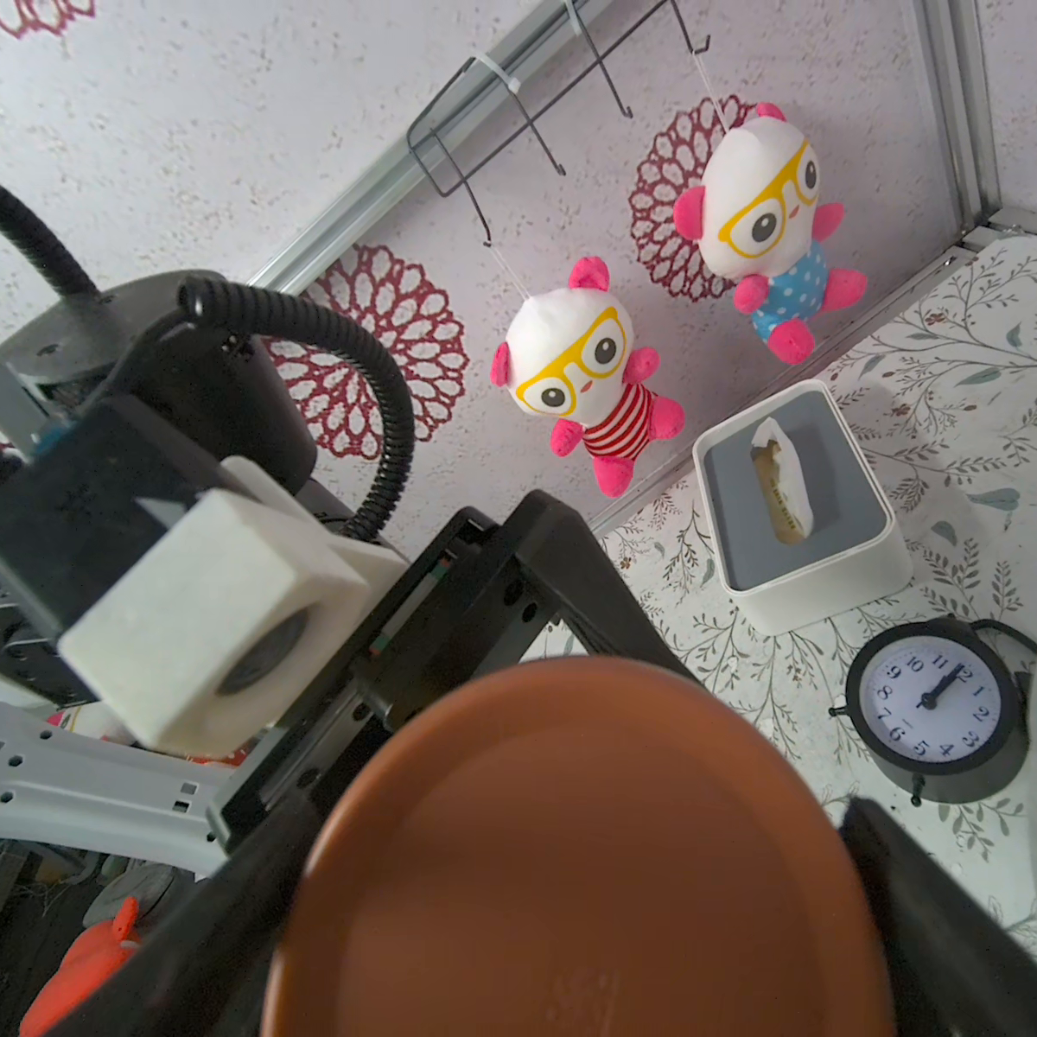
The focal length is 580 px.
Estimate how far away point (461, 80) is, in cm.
45.3
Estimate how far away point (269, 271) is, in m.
0.49
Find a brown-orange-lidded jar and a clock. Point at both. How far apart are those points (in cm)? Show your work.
Brown-orange-lidded jar: pixel (578, 866), depth ≈ 7.2 cm
Clock: pixel (935, 700), depth ≈ 33.5 cm
Difference in the image plane ≈ 21.5 cm
Depth difference = 33.5 - 7.2 = 26.3 cm
Straight-line distance = √(difference in the image plane² + depth difference²) = √(21.5² + 26.3²) = 34.0 cm
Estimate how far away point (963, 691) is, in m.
0.33
